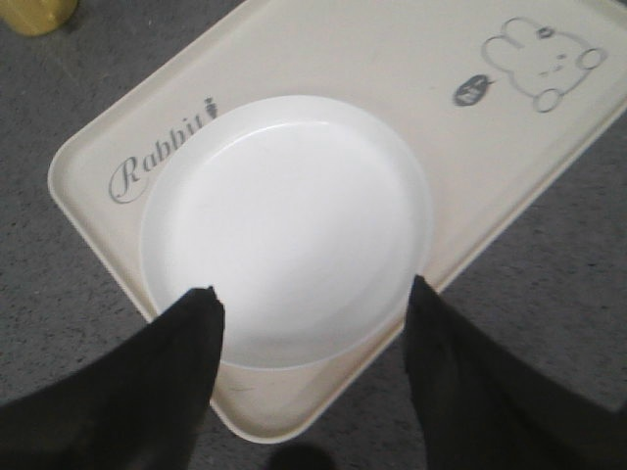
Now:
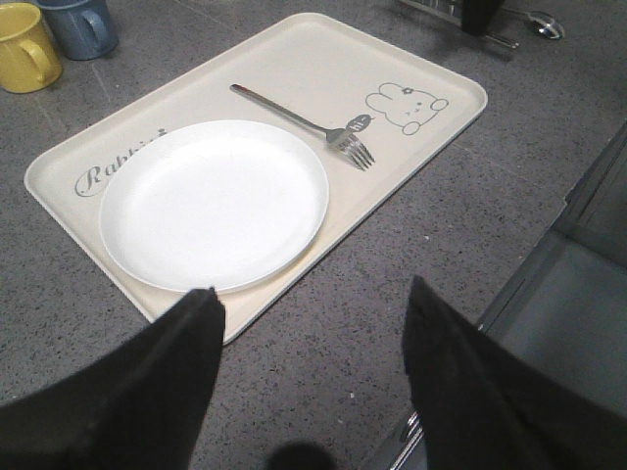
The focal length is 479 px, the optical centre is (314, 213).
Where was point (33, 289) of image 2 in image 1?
[75, 329]
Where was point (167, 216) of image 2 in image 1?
[221, 237]
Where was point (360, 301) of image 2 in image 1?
hidden
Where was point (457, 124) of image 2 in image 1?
[613, 95]
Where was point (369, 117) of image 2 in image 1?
[488, 81]
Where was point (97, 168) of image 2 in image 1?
[133, 160]
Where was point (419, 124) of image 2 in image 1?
[560, 94]
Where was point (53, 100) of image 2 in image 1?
[72, 47]
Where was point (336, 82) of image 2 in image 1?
[437, 18]
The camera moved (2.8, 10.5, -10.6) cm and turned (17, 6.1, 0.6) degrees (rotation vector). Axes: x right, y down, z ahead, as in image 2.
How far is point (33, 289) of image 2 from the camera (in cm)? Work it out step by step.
Same point in image 1: (75, 329)
Lens distortion: small
With the camera's turn undone = (75, 329) rotated by (-17, -6.1, -0.6) degrees = (-29, 515)
Parallax in y = 515 - 289 = 226 px
Pixels from centre = 515 - 213 = 302 px
Depth = (focal length × move down - pixels from centre × move ahead) / parallax = (479 × 10.5 - 302 × (-10.6)) / 226 = (5029.5 - (-3201.2)) / 226 = 8230.7 / 226 = 36.4 cm
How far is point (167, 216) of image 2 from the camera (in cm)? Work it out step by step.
Same point in image 1: (221, 237)
Lens distortion: small
With the camera's turn undone = (221, 237) rotated by (-17, -6.1, -0.6) degrees = (160, 390)
Parallax in y = 390 - 216 = 174 px
Pixels from centre = 390 - 213 = 177 px
Depth = (focal length × move down - pixels from centre × move ahead) / parallax = (479 × 10.5 - 177 × (-10.6)) / 174 = (5029.5 - (-1876.2)) / 174 = 6905.7 / 174 = 39.7 cm
